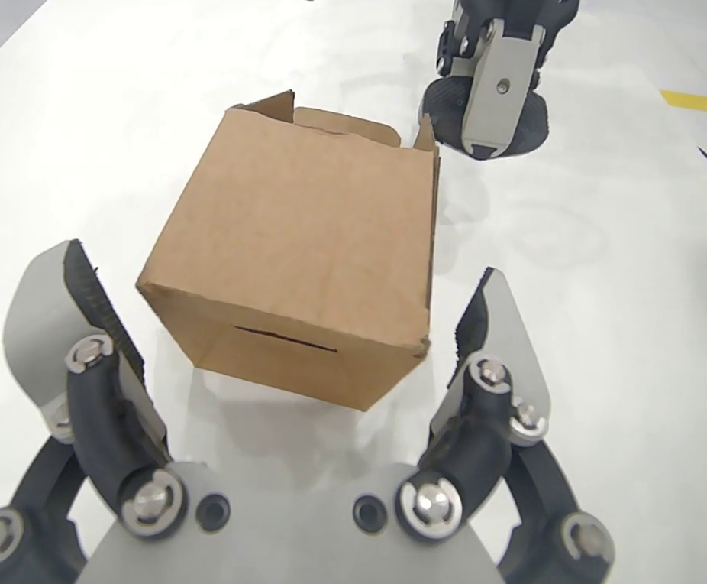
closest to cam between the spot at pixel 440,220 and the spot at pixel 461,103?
That would be the spot at pixel 461,103.
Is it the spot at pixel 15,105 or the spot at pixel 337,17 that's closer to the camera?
Pretty sure it's the spot at pixel 15,105.
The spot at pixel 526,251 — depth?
23 cm or so.
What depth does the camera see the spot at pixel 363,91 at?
Maybe 28 cm.
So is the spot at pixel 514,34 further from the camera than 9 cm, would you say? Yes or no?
Yes
